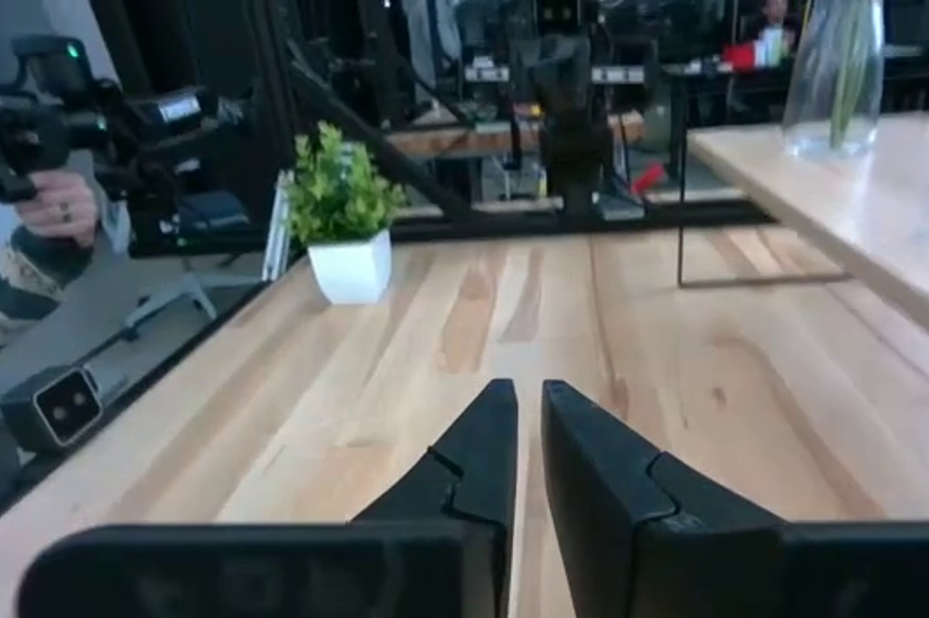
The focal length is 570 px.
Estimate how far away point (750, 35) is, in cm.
374.6
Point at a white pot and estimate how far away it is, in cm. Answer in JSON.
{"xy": [350, 264], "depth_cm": 56.8}
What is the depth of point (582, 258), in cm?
65.2
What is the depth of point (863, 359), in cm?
41.6
